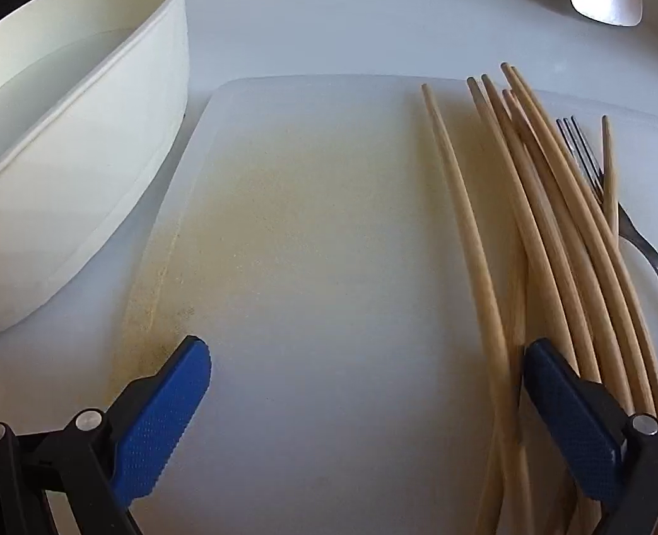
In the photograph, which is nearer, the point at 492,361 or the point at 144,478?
the point at 144,478

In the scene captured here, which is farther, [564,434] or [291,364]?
[291,364]

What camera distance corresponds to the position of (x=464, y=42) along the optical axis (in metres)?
0.232

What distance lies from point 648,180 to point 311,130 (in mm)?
181

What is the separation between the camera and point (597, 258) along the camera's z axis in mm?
113

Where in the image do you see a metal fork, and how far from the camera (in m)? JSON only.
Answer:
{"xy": [650, 253], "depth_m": 0.126}

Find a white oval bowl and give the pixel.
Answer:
[20,188]

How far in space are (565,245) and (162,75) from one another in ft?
0.586

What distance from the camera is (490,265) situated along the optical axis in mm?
133

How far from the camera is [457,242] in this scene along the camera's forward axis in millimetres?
140

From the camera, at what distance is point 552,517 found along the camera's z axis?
0.086 metres

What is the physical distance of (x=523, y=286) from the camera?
126mm

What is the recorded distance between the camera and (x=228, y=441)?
0.363 feet

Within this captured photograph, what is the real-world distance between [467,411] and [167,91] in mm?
177

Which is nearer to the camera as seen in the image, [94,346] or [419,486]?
[419,486]

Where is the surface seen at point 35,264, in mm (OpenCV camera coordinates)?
(-116, 2, 120)

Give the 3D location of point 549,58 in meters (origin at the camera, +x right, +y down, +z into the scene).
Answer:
(0.163, -0.154, 0.224)

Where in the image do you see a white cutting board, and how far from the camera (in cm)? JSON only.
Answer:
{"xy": [316, 264], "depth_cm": 13.9}

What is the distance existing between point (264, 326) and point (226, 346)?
0.015 metres

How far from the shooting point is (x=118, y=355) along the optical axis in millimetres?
126
